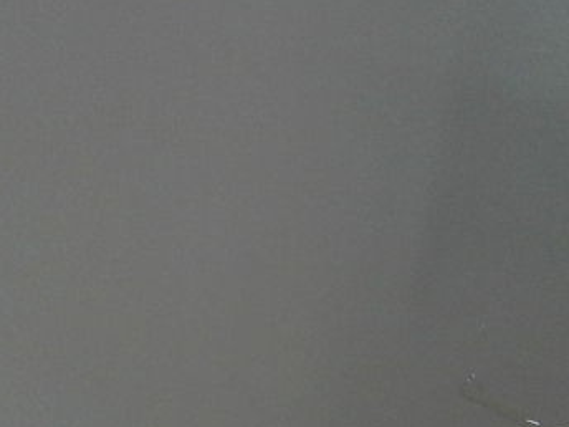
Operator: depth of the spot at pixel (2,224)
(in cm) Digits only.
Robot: 30.8
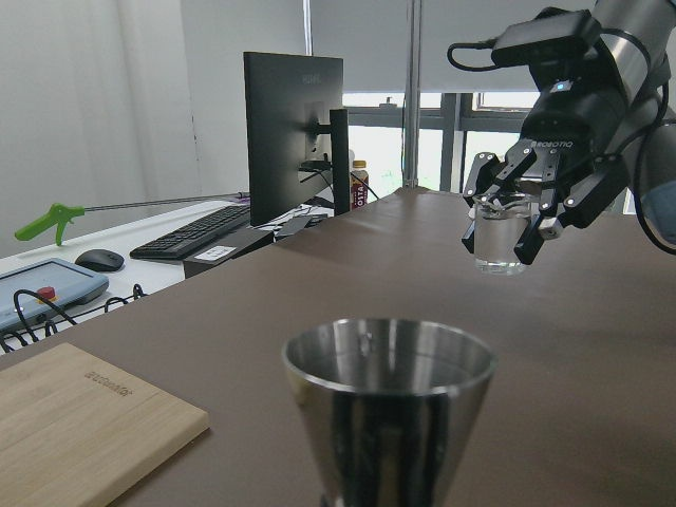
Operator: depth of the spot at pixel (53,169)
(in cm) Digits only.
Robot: 245.6
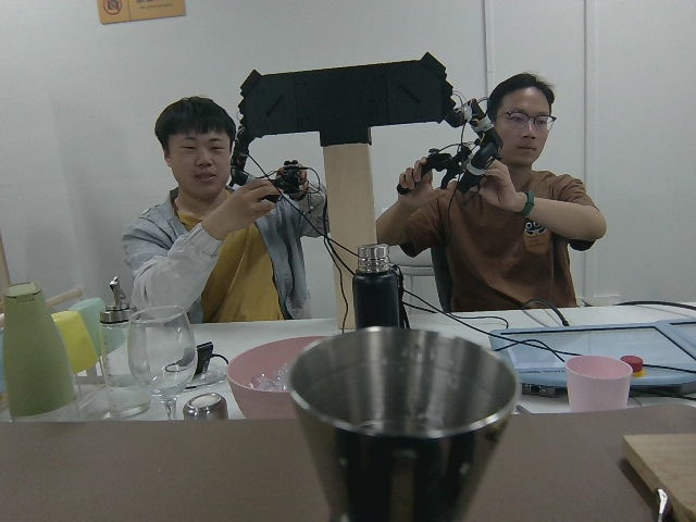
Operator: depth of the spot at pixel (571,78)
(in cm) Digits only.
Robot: 220.8
